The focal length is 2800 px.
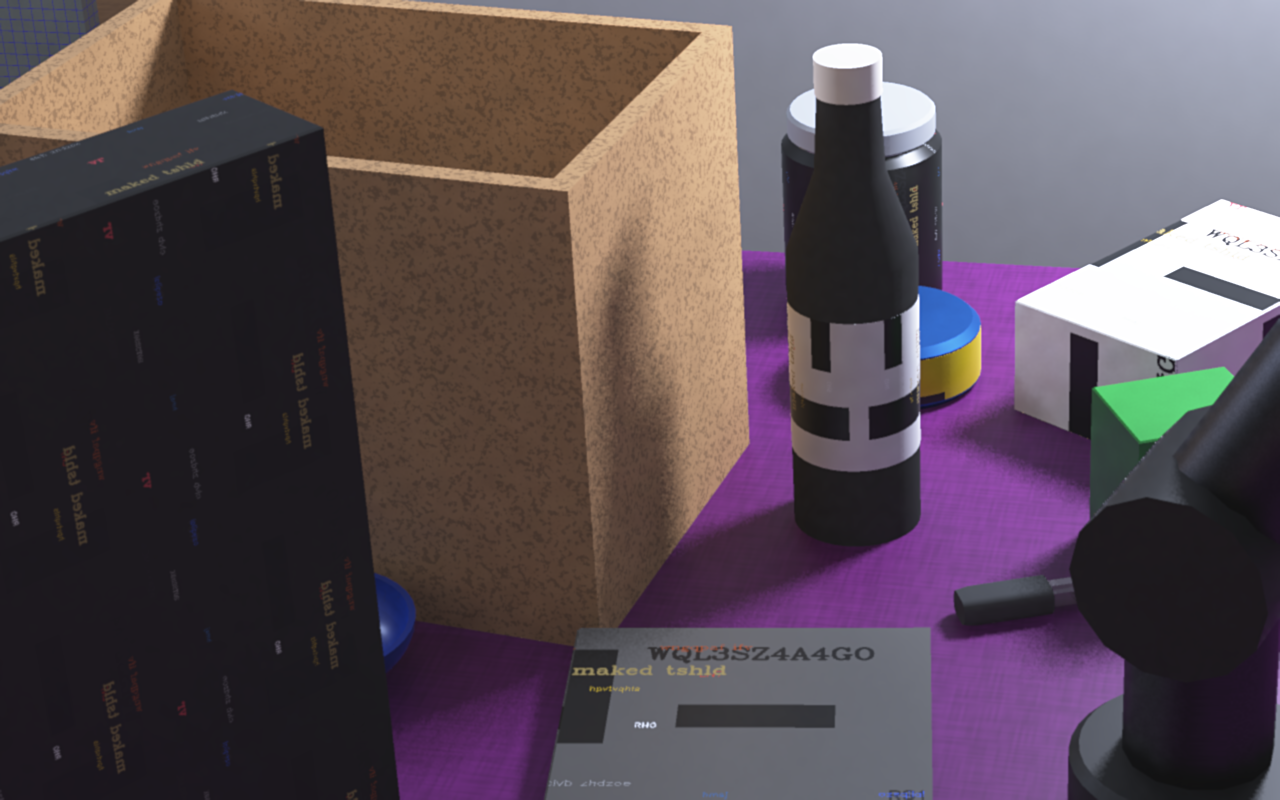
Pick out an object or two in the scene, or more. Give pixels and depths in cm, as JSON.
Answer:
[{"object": "bottle", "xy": [853, 321], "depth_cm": 125.3}, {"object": "plug", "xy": [1012, 599], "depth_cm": 123.5}]

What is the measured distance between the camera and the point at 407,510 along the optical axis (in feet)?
4.075

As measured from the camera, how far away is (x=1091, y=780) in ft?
3.522

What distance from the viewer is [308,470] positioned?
39.58 inches

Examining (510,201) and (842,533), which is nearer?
(510,201)

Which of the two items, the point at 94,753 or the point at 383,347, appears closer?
the point at 94,753

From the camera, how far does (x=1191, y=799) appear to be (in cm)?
105.7

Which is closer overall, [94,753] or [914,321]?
[94,753]

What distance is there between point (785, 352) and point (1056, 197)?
42.1cm

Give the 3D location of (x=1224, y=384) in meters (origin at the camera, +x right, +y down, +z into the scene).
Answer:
(0.265, -0.007, 1.270)

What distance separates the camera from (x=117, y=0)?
440.9 cm

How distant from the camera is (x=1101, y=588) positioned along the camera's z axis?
1028 mm

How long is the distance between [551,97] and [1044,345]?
27.3 cm

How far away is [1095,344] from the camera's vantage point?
135.9 cm

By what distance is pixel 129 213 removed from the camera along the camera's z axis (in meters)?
0.919

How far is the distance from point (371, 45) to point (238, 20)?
2.86 inches

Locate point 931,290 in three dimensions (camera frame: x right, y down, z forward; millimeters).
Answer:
(153, -57, 1467)

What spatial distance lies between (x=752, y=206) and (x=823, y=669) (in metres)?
0.760
